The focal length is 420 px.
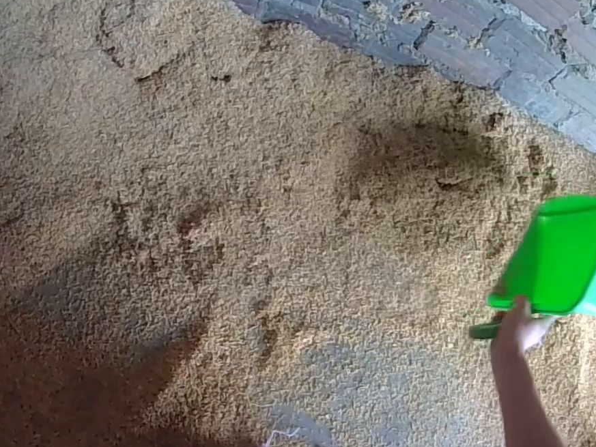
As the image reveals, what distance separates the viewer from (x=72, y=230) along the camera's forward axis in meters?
0.666

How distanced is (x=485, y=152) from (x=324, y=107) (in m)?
0.374

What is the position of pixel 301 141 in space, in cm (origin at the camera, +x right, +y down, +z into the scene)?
(0.5, -16.0, 80.5)

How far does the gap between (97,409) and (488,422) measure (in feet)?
2.480

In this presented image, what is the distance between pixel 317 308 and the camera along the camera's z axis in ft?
2.447

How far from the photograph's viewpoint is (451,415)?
2.380ft

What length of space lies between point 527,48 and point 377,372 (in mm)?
697

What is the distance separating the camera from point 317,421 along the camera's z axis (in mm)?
649

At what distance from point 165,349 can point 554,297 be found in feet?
2.151

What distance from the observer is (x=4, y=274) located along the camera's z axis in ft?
1.936

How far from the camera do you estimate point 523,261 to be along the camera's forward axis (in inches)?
29.62

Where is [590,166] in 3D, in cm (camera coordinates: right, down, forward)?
(71.3, -17.0, 84.5)

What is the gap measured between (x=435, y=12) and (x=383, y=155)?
1.058 feet

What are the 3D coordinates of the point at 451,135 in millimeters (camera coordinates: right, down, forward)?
(329, -201, 860)

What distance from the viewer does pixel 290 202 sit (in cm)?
80.1

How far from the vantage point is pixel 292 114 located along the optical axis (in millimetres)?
791

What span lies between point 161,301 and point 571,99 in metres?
0.937

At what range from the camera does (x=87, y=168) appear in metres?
0.695
